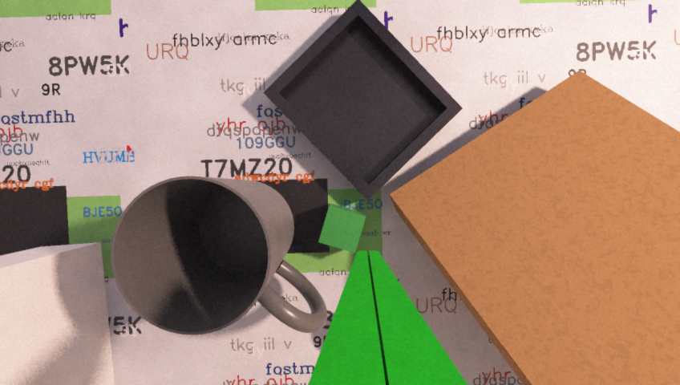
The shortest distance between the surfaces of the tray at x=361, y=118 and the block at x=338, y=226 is 1 centimetre.
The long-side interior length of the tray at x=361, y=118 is 9 centimetres.
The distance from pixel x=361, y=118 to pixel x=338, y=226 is 8 centimetres.
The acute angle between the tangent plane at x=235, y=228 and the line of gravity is 90°.
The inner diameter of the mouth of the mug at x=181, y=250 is 7 centimetres.
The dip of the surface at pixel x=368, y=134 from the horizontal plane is 0°.
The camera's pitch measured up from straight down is 2°.
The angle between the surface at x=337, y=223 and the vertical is 90°.
